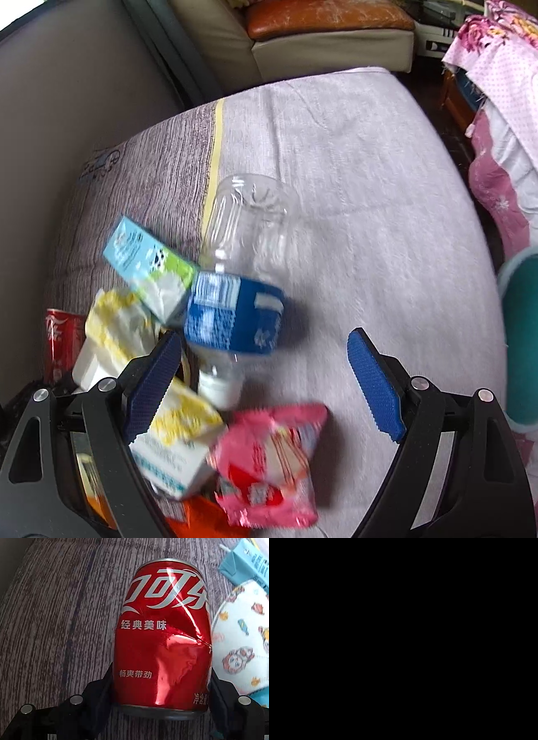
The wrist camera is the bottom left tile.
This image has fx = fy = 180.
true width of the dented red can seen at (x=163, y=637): 52mm
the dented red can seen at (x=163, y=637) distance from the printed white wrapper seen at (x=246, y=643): 83mm
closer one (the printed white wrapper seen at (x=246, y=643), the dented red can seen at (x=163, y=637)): The dented red can
